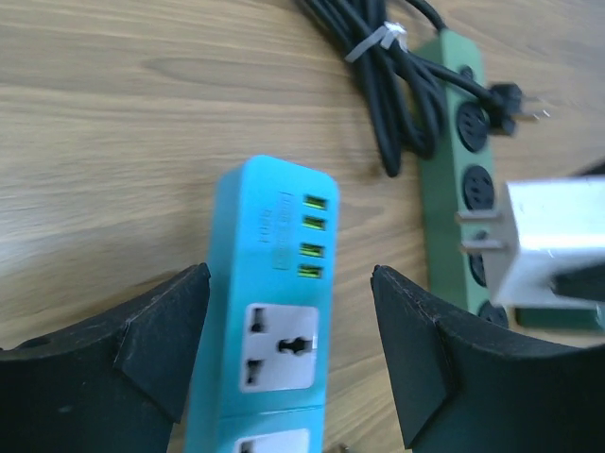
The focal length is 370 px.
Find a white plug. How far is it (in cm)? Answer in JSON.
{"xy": [546, 224], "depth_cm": 11.6}
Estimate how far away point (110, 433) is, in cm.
7.8
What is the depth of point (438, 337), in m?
0.081
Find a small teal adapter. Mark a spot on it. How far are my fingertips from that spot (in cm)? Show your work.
Where the fingertips would meet: pixel (290, 272), depth ≈ 14.9 cm
Small teal adapter: pixel (259, 382), depth ≈ 14.2 cm
Forward = object depth − fingertip depth = 14.2 − 14.9 = -0.7 cm
Right of the fingertips ≈ -1.2 cm
Down from the fingertips ≈ 4.2 cm
Distance = √(forward² + right² + down²) = √((-0.7)² + (-1.2)² + 4.2²) = 4.4 cm
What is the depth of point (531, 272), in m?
0.126
